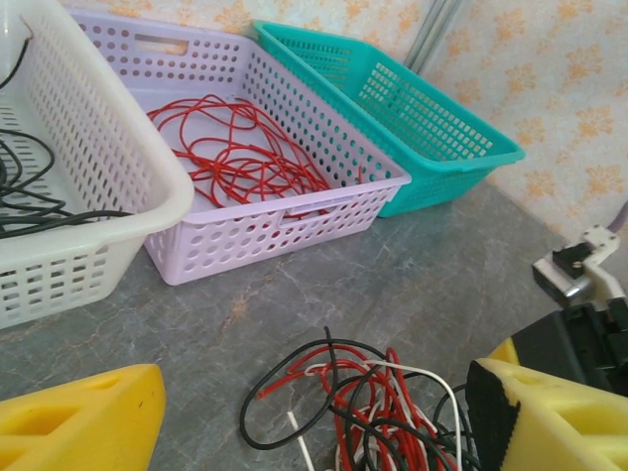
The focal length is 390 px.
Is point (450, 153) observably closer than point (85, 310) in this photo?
No

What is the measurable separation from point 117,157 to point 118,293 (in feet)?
0.31

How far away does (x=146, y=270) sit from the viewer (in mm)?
299

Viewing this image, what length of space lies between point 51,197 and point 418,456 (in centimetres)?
32.5

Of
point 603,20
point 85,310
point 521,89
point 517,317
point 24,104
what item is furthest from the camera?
point 521,89

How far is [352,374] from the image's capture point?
297mm

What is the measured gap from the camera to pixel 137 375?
3.21 inches

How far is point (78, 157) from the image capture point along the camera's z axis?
0.30 metres

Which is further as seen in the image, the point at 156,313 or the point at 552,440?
the point at 156,313

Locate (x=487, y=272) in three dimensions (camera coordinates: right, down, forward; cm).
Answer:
(21.1, 4.5, 47.5)

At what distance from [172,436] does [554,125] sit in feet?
2.36

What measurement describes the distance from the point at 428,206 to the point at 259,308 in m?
0.31

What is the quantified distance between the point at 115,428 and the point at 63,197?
0.29 m

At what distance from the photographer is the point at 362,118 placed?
1.356 feet

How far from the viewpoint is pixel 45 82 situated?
0.34 meters

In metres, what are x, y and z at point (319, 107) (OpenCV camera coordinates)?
(0.007, -0.153, 0.465)

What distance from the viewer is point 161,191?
227 millimetres

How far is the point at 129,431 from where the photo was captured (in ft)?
0.25

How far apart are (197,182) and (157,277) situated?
0.422 feet

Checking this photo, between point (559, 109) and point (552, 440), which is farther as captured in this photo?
point (559, 109)

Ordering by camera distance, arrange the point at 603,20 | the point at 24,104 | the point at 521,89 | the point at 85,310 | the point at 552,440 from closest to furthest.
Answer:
the point at 552,440
the point at 85,310
the point at 24,104
the point at 603,20
the point at 521,89

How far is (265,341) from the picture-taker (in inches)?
11.46

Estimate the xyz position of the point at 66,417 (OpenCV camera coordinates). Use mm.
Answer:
(-46, 34, 71)
